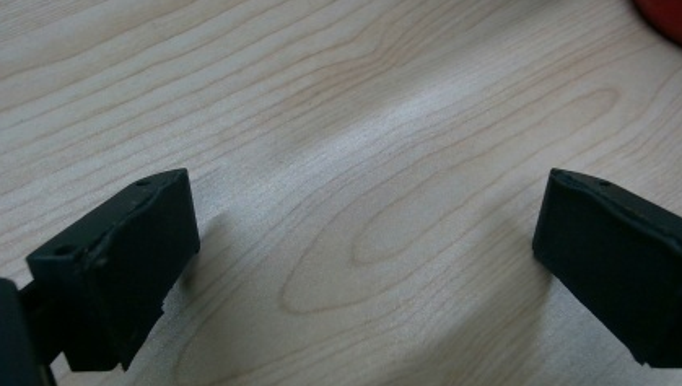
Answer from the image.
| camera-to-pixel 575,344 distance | 0.087 m. |
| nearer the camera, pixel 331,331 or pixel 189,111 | Pixel 331,331. |
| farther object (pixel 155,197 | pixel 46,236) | Pixel 46,236. |
